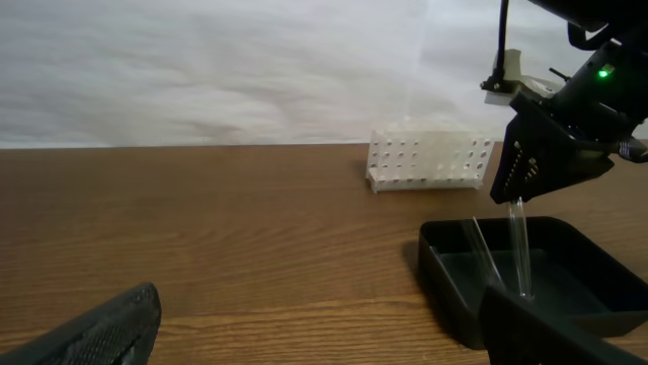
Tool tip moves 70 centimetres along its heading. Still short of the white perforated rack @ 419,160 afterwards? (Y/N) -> N.
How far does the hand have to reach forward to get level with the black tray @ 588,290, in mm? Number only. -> 202
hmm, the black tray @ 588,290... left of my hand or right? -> right
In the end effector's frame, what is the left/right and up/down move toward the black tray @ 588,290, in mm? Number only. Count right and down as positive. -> 273, 179
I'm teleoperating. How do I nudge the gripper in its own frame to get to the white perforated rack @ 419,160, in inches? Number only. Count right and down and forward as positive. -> 5.0, 4.5, 15.3
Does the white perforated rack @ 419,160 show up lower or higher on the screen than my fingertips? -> Higher.
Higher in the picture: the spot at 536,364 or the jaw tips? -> The jaw tips.
